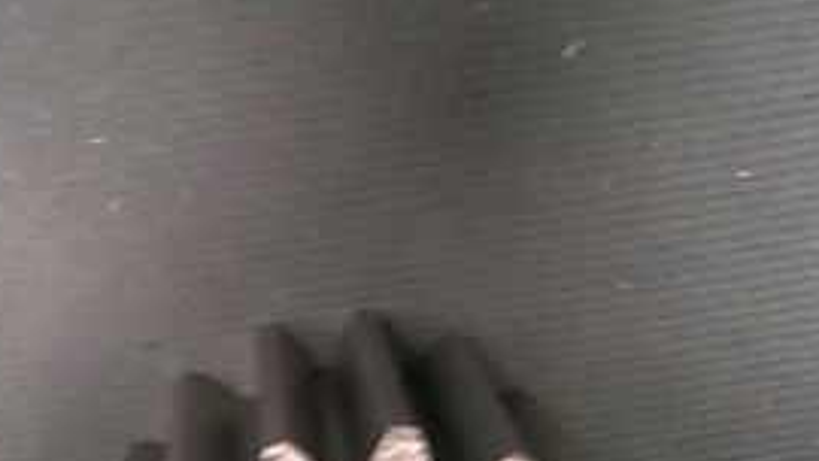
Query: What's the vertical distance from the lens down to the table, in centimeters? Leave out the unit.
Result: 9.7
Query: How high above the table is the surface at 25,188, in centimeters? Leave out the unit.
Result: 0.0
